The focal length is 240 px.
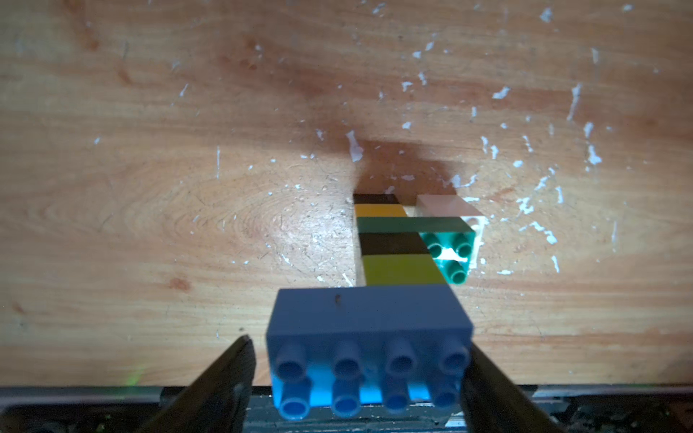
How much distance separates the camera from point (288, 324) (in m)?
0.071

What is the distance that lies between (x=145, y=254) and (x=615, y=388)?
1.661 ft

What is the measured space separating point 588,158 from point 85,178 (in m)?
0.358

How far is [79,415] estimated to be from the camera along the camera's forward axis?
24.1cm

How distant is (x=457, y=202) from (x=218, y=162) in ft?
0.547

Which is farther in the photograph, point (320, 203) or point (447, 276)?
point (320, 203)

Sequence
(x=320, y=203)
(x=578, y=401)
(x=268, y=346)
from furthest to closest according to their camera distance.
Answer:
(x=578, y=401)
(x=320, y=203)
(x=268, y=346)

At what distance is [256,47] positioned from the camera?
0.469 ft

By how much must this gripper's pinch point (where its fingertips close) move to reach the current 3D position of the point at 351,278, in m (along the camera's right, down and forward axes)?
(0.000, 0.003, 0.110)

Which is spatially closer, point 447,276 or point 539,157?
point 447,276

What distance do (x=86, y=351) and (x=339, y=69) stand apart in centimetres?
31.2

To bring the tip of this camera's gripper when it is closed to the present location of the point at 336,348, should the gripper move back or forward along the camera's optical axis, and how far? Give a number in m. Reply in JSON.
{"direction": "back", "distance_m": 0.025}

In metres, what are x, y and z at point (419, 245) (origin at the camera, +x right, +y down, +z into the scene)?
(0.033, 0.016, 0.115)

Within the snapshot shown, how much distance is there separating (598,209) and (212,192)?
0.300 m

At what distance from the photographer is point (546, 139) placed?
0.568 ft

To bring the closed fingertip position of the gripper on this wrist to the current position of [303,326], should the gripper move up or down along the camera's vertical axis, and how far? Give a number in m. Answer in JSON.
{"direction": "up", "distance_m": 0.019}

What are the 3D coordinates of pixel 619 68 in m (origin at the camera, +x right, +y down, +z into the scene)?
(0.177, -0.087, 0.159)

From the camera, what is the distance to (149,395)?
0.801ft

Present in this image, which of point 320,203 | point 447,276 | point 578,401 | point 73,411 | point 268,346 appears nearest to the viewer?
point 268,346

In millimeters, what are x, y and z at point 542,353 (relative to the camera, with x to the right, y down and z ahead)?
(201, 141, 253)

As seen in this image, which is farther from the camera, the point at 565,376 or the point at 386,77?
the point at 565,376

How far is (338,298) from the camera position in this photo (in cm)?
8.1

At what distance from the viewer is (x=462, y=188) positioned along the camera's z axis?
0.599ft

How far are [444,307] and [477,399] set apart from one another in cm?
2.6

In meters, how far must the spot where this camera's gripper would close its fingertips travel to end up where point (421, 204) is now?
0.107

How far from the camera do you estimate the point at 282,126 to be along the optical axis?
159 mm

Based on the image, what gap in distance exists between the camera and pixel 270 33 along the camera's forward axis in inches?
5.55
